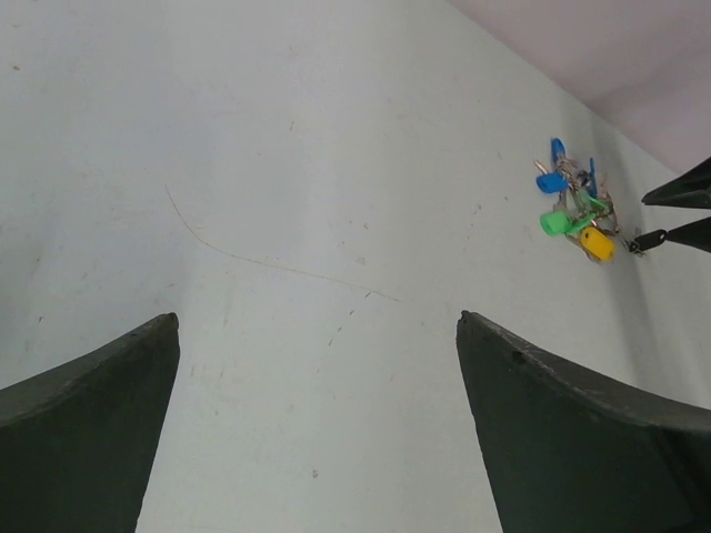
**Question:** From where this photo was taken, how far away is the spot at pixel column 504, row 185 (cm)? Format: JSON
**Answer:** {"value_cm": 46.4}

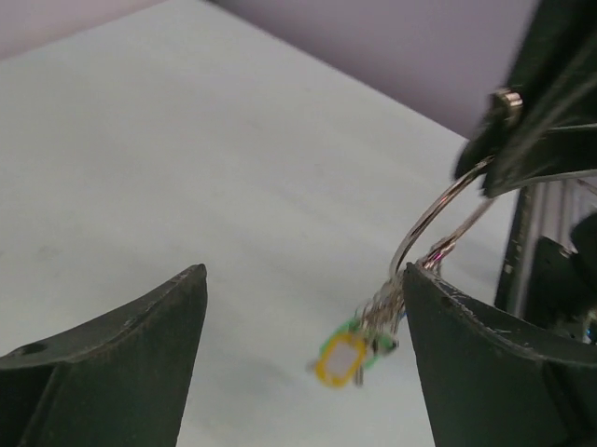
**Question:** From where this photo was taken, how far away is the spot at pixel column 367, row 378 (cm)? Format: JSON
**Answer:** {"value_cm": 38.3}

